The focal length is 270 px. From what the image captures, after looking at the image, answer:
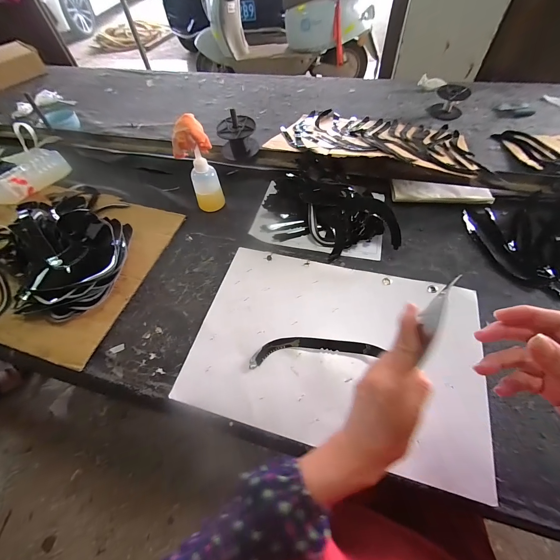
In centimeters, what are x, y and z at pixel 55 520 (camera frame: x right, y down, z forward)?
(-84.3, 90.3, 100.5)

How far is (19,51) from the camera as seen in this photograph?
1286 millimetres

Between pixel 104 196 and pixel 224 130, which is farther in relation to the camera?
pixel 104 196

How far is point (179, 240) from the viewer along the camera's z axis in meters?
0.619

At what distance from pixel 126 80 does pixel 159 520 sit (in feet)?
6.067

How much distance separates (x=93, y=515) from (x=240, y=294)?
46.00 inches

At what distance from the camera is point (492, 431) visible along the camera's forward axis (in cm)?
37.4

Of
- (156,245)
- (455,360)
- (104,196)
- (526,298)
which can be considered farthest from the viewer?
(104,196)

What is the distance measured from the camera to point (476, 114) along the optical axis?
0.885 metres

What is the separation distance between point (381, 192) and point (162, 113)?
89.7cm

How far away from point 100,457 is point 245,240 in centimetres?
118.0

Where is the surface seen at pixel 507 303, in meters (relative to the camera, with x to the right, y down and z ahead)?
(0.403, 0.042, 0.475)

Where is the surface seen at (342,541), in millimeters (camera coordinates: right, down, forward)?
(87, 363, 371)

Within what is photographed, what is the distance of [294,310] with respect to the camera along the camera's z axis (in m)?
0.498

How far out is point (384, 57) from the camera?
202.6 cm

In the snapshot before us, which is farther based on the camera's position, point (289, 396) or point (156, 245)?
point (156, 245)

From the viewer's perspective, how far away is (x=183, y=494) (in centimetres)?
102.2

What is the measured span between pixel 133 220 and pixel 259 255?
0.329 meters

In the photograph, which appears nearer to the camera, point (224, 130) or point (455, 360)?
point (455, 360)

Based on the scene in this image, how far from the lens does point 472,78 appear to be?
1776 mm

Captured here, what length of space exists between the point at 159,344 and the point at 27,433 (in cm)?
125.3

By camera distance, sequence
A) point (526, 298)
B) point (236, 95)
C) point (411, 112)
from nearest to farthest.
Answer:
1. point (526, 298)
2. point (411, 112)
3. point (236, 95)

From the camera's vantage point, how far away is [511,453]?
0.358m
